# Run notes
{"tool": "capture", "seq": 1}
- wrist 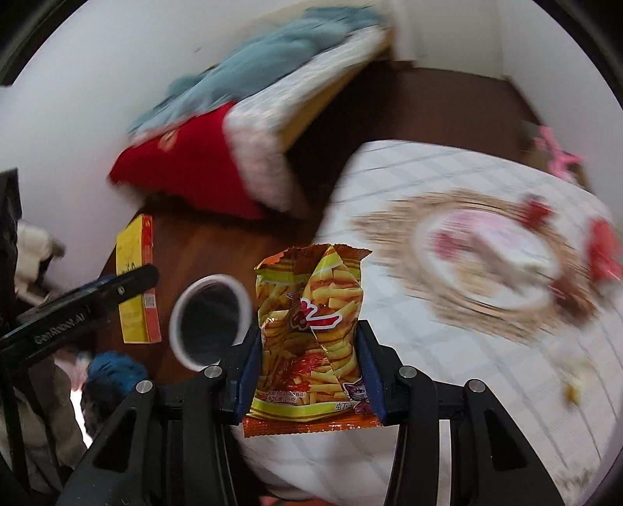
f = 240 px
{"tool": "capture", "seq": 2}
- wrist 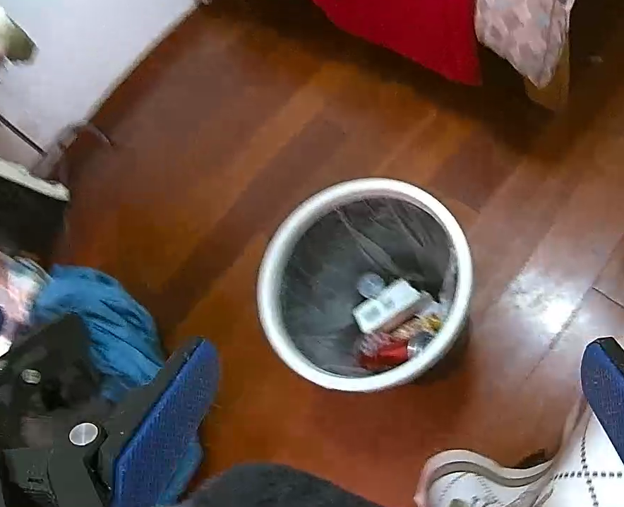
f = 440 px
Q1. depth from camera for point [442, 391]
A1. It's roughly 0.643 m from the lens.

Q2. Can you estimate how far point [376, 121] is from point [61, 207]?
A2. 0.748 m

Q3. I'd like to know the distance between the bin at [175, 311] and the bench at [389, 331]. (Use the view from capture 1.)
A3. About 0.564 m.

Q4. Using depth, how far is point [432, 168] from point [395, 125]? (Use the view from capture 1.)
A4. Around 1.029 m.

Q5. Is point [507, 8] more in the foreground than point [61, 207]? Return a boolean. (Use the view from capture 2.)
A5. true

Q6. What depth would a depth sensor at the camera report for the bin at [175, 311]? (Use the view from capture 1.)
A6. It's about 0.577 m away.

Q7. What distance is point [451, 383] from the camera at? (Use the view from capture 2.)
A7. Looks like 0.642 m.

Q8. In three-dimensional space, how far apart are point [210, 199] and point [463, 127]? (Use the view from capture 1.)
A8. Straight line: 1.386 m.

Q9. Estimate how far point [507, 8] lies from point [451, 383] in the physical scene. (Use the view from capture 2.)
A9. Roughly 0.583 m.

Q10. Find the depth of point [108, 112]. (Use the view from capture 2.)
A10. Approximately 1.601 m.

